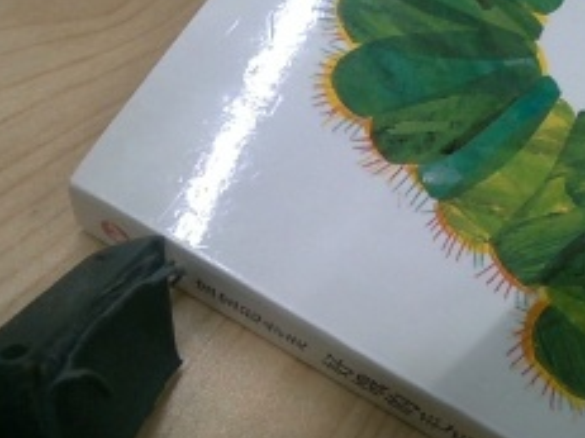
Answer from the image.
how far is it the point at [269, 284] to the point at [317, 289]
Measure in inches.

0.3in

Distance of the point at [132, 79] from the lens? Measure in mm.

138mm

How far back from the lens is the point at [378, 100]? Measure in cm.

10.1cm

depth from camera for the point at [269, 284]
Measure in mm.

96mm

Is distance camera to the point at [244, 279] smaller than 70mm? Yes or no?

no

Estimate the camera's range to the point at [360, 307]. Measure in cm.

9.6cm

